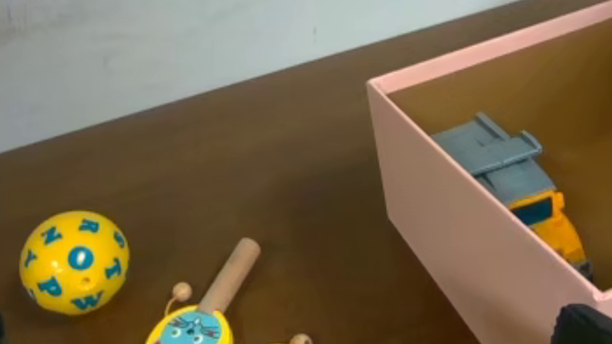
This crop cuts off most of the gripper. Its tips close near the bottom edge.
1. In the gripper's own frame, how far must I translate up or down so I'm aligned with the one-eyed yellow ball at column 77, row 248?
down by 5.2 in
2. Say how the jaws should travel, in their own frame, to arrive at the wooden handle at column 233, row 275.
left by 1.3 in / down by 6.1 in / forward by 8.0 in
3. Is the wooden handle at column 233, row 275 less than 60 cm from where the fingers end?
yep
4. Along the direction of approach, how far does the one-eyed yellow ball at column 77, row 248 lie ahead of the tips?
7.8 in
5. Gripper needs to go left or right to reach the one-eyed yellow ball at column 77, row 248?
left
